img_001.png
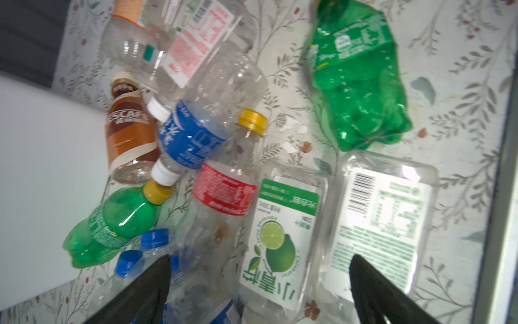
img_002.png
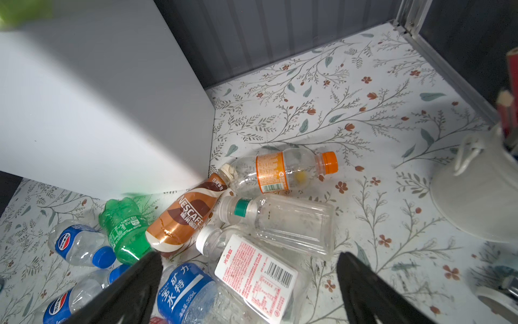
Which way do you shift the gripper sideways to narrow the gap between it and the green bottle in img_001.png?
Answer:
Left
